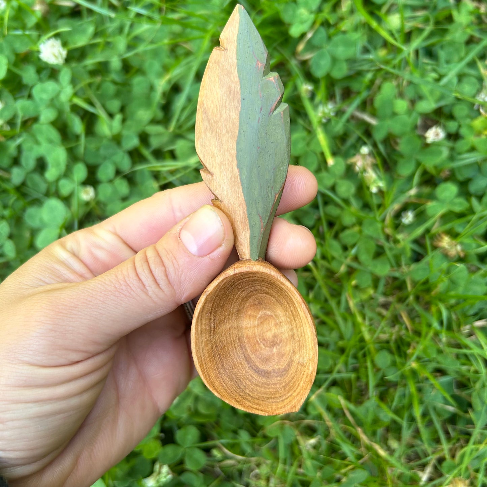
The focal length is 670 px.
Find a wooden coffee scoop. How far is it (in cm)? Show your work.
Pixel: (249, 194)
Opposite edges: (237, 5), (261, 414)
Size in pixels = sqrt((261 - 237)^2 + (414 - 5)^2) = 410 px
True size ≈ 14.8 cm
Distance = focal length * true size / size in pixels = 670 * 14.8 / 410 = 24.2 cm
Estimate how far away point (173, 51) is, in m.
0.312
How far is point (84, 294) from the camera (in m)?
0.230
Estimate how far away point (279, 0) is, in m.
0.293
